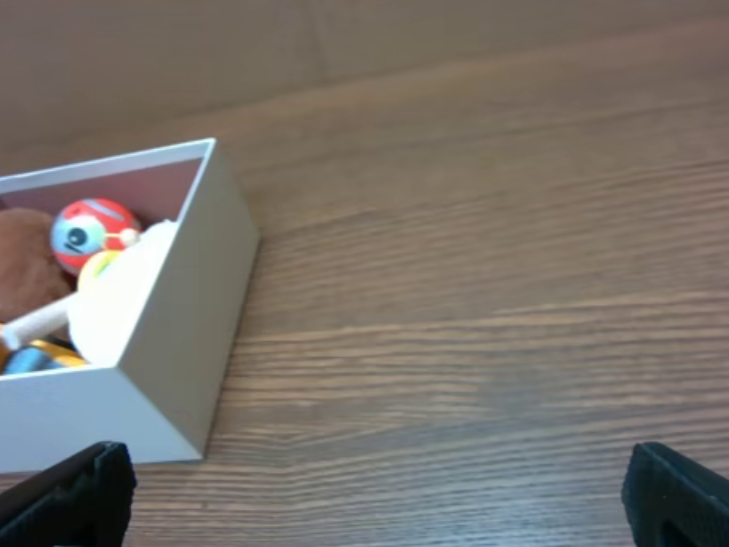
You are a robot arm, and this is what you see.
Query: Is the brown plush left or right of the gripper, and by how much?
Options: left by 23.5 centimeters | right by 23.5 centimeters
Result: left by 23.5 centimeters
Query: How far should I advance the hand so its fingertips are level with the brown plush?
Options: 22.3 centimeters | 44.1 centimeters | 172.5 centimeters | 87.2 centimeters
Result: 22.3 centimeters
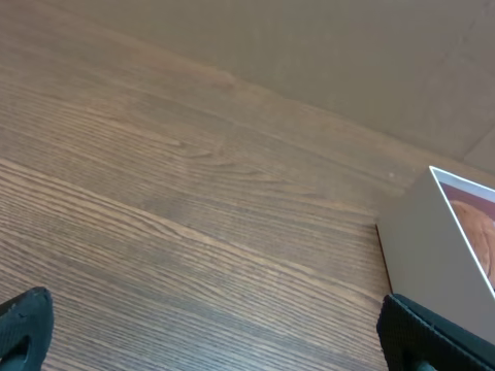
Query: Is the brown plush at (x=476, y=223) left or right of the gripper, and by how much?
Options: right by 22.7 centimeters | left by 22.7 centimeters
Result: right by 22.7 centimeters
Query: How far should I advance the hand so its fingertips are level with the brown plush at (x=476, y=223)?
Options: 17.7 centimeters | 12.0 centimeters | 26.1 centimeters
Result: 17.7 centimeters
